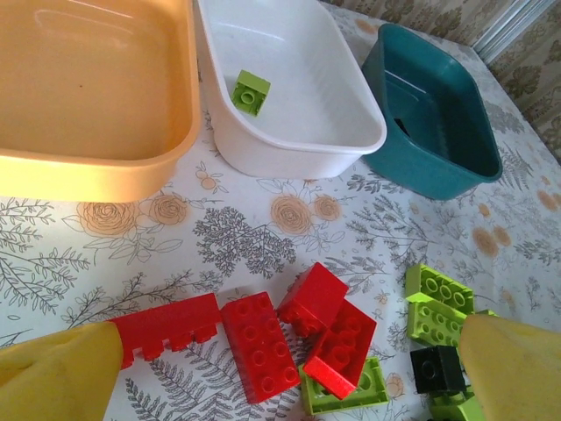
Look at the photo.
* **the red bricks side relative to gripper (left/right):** Left
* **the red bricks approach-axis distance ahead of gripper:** 9.1 centimeters
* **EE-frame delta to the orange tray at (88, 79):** Left: 16.9 centimeters, up: 4.7 centimeters and forward: 23.8 centimeters
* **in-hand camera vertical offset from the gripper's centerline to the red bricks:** Down: 10.4 centimeters
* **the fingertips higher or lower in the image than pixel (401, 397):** Higher
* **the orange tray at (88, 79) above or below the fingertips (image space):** Above
